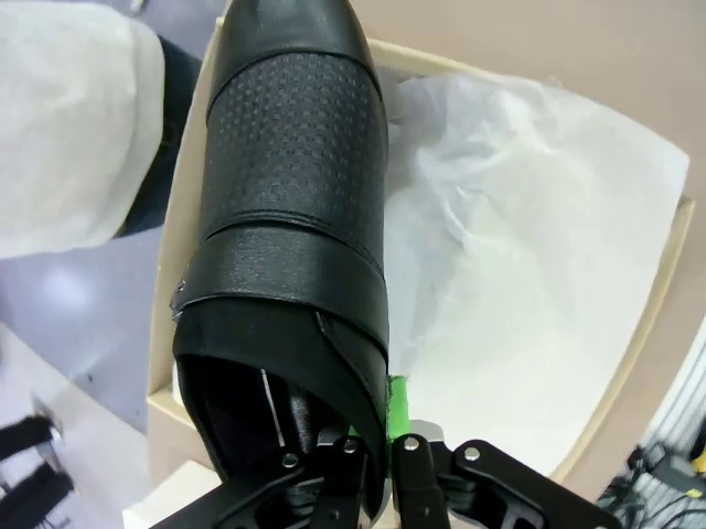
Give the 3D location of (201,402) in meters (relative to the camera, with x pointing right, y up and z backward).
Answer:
(-0.045, -0.039, -0.110)

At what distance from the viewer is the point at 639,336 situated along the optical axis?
0.298m

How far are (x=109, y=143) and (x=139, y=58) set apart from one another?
0.115m

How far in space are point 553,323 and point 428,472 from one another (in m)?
0.237

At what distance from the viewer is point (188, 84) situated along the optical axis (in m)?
0.518

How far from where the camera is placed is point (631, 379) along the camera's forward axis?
341mm

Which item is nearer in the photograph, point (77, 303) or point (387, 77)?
point (387, 77)

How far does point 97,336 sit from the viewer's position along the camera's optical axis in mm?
1771

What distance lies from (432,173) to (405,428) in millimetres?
164

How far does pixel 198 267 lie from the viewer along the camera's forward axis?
0.106 meters

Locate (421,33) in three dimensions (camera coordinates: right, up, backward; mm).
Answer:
(64, 220, -315)

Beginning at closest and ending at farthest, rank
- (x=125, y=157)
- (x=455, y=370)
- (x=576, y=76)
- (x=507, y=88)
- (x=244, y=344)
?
(x=244, y=344)
(x=507, y=88)
(x=455, y=370)
(x=576, y=76)
(x=125, y=157)

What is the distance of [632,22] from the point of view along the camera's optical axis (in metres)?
0.262

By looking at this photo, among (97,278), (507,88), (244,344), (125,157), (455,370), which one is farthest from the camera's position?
(97,278)

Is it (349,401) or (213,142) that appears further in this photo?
(213,142)

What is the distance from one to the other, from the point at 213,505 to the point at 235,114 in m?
0.113

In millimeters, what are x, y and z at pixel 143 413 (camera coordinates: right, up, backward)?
(-1098, -734, -1820)

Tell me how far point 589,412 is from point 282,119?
362 millimetres

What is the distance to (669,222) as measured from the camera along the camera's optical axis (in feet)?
0.834

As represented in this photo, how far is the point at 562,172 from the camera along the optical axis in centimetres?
21.8

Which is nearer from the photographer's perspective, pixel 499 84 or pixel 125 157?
pixel 499 84

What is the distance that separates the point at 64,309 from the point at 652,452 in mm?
2458

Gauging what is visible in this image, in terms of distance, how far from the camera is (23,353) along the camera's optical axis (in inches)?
78.03
